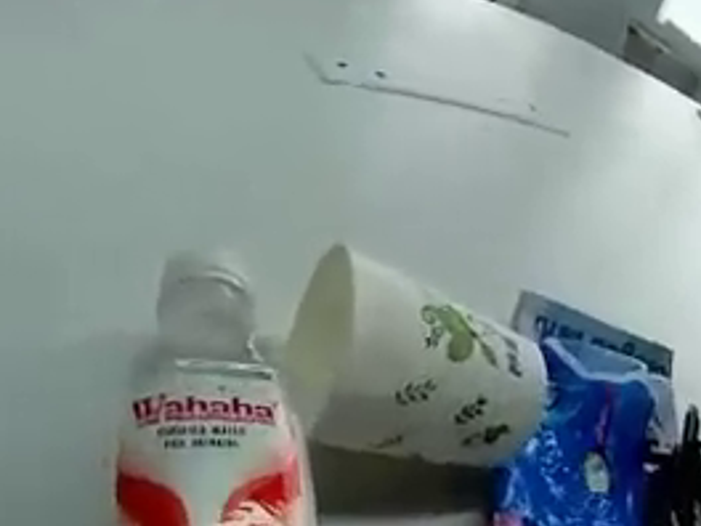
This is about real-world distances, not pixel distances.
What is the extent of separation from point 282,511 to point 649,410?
179 mm

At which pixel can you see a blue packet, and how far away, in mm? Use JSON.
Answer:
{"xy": [580, 516], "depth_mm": 191}

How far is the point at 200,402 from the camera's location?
0.439 ft

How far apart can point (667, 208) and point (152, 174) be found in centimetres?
51.6

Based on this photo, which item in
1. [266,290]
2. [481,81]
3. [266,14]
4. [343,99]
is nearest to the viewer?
[266,290]

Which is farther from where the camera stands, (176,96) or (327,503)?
(176,96)

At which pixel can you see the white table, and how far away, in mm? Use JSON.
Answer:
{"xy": [22, 197], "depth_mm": 242}

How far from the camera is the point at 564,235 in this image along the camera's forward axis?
1.265 feet

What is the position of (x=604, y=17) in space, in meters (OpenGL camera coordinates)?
(0.864, 0.848, -1.616)

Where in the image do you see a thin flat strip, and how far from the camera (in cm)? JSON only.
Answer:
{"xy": [434, 91], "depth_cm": 50.3}

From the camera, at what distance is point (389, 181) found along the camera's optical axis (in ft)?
1.144

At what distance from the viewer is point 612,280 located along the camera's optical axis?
367 mm

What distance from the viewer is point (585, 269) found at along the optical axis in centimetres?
36.3

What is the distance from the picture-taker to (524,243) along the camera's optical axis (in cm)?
35.4

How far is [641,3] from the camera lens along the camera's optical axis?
251.3 centimetres

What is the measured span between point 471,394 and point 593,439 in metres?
0.091

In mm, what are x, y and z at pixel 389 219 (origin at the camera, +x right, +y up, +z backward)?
(22, 25, -319)

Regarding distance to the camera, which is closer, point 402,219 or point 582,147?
point 402,219

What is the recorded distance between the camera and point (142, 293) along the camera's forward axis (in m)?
0.222

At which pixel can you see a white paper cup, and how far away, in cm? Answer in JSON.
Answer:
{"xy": [407, 362], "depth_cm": 16.1}

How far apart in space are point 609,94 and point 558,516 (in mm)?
828
